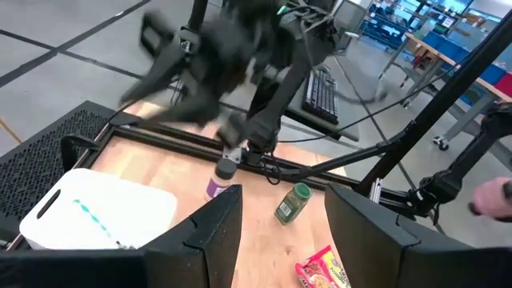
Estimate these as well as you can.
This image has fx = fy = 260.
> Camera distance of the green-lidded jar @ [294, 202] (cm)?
59.2 cm
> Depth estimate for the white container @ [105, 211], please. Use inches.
18.1 in
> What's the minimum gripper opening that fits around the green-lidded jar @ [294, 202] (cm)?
4.9 cm
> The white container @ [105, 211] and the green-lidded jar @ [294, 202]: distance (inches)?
14.9 in
